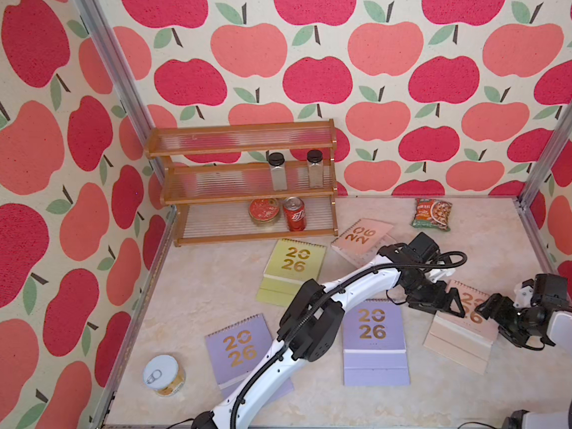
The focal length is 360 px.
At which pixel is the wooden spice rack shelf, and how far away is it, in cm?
(267, 181), 100.7 cm
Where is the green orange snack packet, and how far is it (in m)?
(427, 213), 1.159 m
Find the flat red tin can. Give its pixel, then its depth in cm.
(263, 211), 112.8 cm
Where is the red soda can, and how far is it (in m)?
(294, 206), 1.047 m
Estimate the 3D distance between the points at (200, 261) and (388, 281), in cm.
60.8
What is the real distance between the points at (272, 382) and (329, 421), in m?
0.233
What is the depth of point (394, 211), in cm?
119.8
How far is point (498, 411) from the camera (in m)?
0.814
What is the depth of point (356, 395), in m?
0.835
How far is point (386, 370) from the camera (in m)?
0.852
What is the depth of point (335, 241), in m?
1.105
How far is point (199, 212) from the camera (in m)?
1.194
